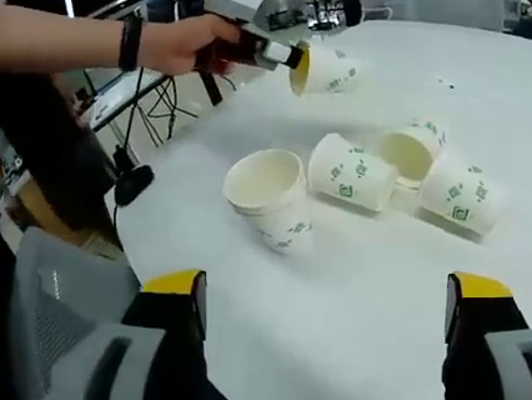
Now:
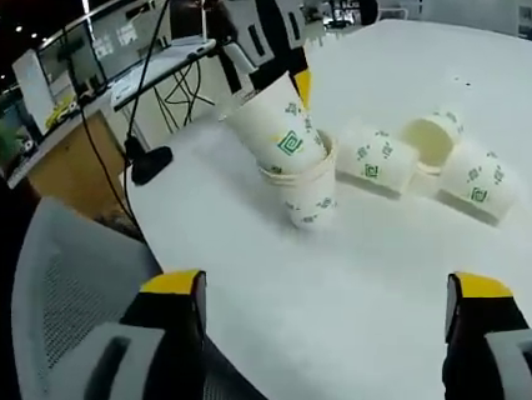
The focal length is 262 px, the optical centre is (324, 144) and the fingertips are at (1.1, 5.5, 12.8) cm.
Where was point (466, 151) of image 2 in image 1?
[447, 165]
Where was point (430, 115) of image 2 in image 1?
[408, 128]
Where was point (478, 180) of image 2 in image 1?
[458, 198]
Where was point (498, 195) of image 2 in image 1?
[482, 212]
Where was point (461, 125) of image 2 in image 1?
[442, 135]
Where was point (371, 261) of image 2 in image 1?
[348, 285]
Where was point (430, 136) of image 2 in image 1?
[408, 151]
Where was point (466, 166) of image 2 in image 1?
[446, 183]
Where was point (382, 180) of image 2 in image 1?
[358, 200]
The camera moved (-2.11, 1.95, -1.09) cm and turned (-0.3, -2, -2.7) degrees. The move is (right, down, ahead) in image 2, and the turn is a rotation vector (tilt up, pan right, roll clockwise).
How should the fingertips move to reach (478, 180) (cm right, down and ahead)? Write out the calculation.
Same point in image 1: (458, 198)
Lens distortion: too large to triangulate
Estimated depth ≈ 22.6 cm
Right of the camera ≈ 15.2 cm
Down from the camera ≈ 3.5 cm
From the fingertips = (right, down, depth) - fingertips = (15.2, 3.5, 22.6) - (1.1, 5.5, 12.8) = (14.1, -2.0, 9.8) cm
Between the fingers? no
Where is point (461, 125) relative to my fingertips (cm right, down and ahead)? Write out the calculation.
Same point in image 1: (442, 135)
Lens distortion: too large to triangulate
Estimated depth ≈ 31.6 cm
Right of the camera ≈ 18.3 cm
Down from the camera ≈ -2.6 cm
From the fingertips = (right, down, depth) - fingertips = (18.3, -2.6, 31.6) - (1.1, 5.5, 12.8) = (17.2, -8.1, 18.8) cm
Between the fingers? no
